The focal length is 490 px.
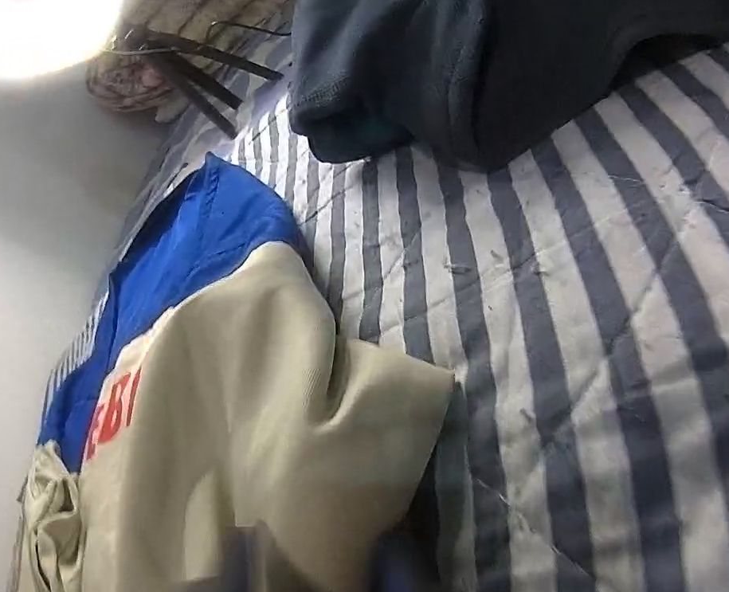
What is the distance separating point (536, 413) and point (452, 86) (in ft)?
0.41

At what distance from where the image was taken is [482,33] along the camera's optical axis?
17.1 centimetres

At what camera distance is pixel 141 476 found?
5.83 inches

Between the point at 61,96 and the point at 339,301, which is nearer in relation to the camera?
the point at 339,301

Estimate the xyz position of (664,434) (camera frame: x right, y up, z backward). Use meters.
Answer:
(0.073, -0.028, -0.098)

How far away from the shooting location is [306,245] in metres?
0.26

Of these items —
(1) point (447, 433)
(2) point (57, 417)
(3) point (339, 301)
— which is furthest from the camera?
(2) point (57, 417)

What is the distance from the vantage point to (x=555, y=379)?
125 mm

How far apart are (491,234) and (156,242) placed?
0.41 meters

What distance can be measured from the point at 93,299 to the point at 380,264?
74.5 cm

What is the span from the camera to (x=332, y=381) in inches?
5.85

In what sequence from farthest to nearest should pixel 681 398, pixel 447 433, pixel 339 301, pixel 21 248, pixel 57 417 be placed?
pixel 21 248 → pixel 57 417 → pixel 339 301 → pixel 447 433 → pixel 681 398

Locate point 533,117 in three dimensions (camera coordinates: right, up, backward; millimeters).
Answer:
(66, 71, -174)

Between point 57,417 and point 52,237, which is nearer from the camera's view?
point 57,417

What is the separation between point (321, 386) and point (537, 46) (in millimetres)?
150

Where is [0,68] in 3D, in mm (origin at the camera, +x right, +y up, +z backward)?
(-424, 316, -434)

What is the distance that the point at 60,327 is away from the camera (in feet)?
2.35

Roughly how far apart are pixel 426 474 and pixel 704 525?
0.09 m

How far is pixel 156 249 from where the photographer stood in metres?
0.47

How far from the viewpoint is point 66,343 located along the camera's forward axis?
2.331 ft

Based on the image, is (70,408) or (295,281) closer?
(295,281)

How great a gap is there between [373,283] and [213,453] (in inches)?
3.69

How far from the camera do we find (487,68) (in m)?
0.17
